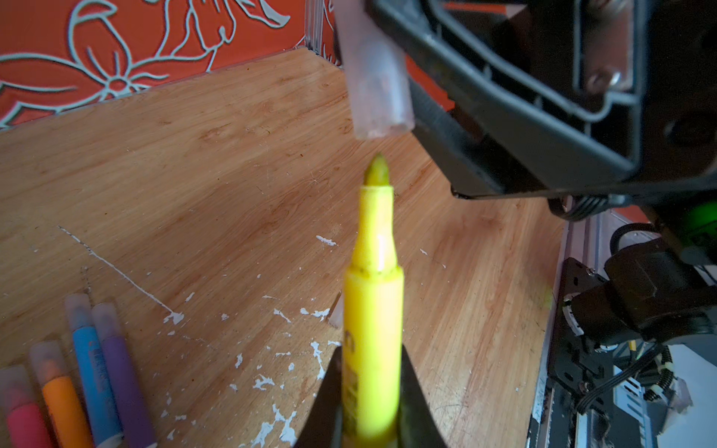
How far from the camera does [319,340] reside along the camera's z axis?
0.875 feet

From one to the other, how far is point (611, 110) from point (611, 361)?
402 mm

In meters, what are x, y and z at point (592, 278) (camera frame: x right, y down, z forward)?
(0.353, 0.091, 0.389)

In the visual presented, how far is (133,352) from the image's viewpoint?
230 millimetres

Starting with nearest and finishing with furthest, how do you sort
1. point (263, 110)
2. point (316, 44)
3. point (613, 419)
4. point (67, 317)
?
point (67, 317)
point (613, 419)
point (263, 110)
point (316, 44)

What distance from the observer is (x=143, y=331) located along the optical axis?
0.240 m

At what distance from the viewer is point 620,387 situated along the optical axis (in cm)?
30.6

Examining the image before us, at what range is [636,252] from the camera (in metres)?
0.265

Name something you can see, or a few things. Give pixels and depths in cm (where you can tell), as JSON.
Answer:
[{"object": "clear cap", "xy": [376, 84]}, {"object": "yellow pen", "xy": [372, 310], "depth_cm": 6.1}]

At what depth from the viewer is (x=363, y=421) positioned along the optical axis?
0.063 meters

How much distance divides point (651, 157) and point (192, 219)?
0.385 metres

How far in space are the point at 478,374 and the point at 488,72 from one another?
0.311 meters

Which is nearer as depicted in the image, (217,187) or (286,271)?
(286,271)

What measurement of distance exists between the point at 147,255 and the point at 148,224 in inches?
1.58

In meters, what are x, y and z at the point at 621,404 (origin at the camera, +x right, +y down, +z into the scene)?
(0.299, 0.207, 0.294)

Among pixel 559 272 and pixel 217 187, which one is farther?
pixel 559 272

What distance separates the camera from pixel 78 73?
0.386m

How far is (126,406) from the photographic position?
200 millimetres
